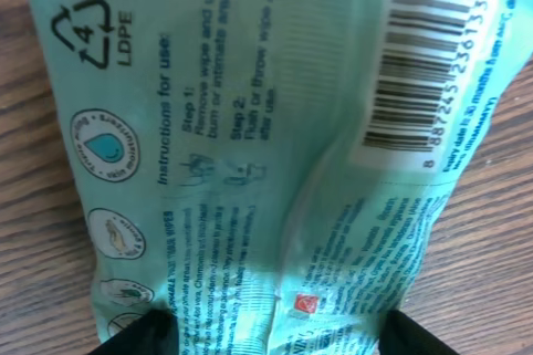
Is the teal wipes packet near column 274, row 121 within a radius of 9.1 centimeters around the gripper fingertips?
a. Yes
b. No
a. Yes
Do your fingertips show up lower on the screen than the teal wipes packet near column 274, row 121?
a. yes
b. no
a. yes
